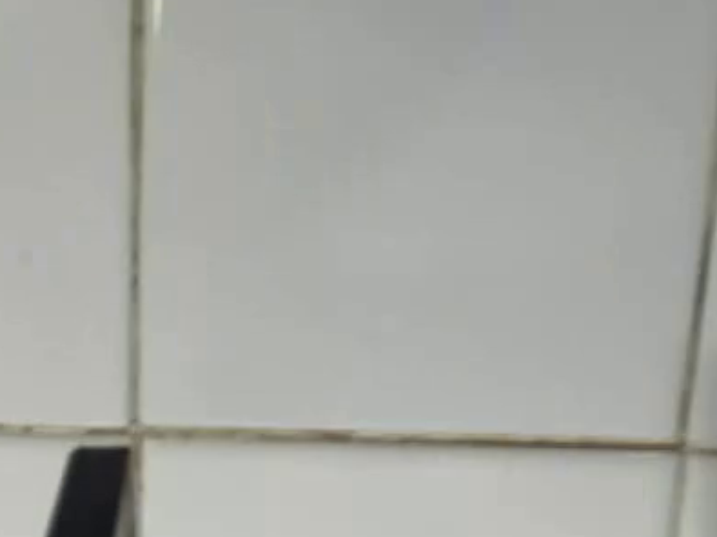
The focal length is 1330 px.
Find the distance between the white tiled countertop at (416,189) and the camera. Use a full sentence. Answer: Looking through the camera, the white tiled countertop at (416,189) is about 25.7 cm away.
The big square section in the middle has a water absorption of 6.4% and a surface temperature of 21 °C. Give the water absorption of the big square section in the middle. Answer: Its water absorption is 6.4%.
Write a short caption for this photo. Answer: Close-up of white tiles
Along the viewing direction, how far away is the point at (445,78)? Use a full sentence. Answer: From the viewpoint of this photo, the point at (445,78) is 25.3 cm away.
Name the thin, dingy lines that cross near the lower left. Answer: Grout lines
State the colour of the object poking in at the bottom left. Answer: The object at the bottom left is black.
